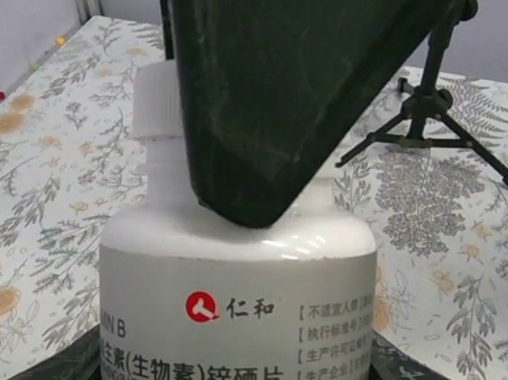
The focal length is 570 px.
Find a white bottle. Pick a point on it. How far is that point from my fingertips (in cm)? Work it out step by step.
Where the fingertips would meet: at (234, 323), depth ≈ 14.9 cm
White bottle: at (238, 304), depth ≈ 8.2 cm
Ahead = object depth - fingertip depth = 8.2 - 14.9 = -6.7 cm
Right of the fingertips ≈ 0.2 cm
Down from the fingertips ≈ -1.1 cm
Total distance = sqrt(ahead^2 + right^2 + down^2) = sqrt((-6.7)^2 + 0.2^2 + (-1.1)^2) = 6.8 cm
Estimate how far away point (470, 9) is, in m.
0.471
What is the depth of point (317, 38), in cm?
7.3
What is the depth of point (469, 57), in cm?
69.2
